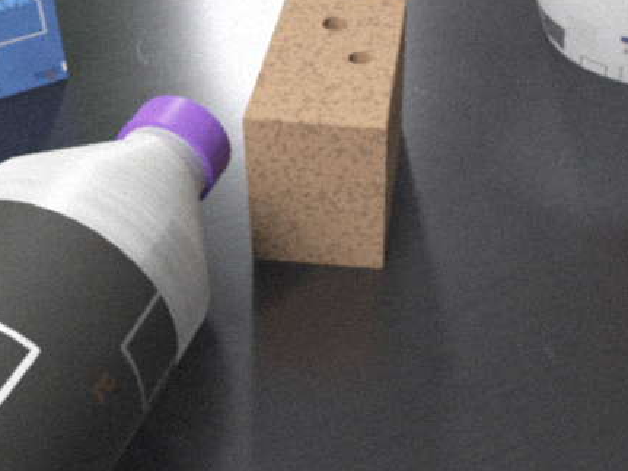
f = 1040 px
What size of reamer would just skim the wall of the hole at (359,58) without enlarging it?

0.7 cm

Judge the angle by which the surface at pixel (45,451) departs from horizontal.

64°

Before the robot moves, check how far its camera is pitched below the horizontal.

42°

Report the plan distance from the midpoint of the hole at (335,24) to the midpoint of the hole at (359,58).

2.1 cm

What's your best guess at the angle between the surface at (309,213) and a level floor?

90°

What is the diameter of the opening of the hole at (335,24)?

0.8 cm

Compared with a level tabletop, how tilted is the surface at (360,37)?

0°

